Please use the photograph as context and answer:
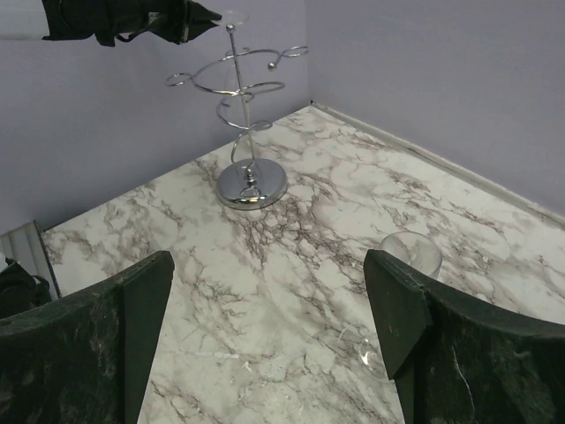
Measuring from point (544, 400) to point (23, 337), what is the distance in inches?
3.54

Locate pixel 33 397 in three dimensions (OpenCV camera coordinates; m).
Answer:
(-0.048, 0.035, 0.065)

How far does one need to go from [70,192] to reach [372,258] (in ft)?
2.472

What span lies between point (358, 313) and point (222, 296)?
8.07 inches

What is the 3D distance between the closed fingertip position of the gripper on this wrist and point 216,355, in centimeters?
37.3

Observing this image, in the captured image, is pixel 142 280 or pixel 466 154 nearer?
pixel 142 280

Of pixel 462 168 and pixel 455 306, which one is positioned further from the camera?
pixel 462 168

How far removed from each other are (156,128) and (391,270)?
0.749 metres

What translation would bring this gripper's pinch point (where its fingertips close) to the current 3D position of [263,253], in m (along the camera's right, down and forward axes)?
(-0.028, 0.049, 0.438)

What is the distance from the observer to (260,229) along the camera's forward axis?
2.062 feet

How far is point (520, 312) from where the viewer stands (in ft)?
1.540

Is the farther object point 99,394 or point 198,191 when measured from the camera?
point 198,191

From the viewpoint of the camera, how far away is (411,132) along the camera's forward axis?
30.40 inches

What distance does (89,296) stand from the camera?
0.304 ft

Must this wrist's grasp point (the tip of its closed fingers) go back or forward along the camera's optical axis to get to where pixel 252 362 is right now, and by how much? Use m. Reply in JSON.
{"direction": "forward", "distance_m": 0.307}

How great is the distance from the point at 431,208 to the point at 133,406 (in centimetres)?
61.1

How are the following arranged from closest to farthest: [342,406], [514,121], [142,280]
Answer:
[142,280], [342,406], [514,121]

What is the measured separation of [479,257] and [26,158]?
80.8 centimetres

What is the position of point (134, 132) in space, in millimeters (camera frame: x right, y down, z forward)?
(-318, -174, 736)

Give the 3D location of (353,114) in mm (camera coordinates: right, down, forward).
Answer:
(179, -255, 894)

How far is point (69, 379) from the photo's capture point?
75mm

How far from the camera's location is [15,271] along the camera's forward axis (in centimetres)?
43.7

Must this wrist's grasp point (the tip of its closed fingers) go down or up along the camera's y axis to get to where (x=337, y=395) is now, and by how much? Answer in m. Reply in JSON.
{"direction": "down", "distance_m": 0.201}

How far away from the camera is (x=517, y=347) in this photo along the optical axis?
0.179 ft

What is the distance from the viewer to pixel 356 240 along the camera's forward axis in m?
0.588

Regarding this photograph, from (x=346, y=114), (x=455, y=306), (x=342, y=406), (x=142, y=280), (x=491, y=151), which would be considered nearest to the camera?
(x=455, y=306)

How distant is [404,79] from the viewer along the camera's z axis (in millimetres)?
718
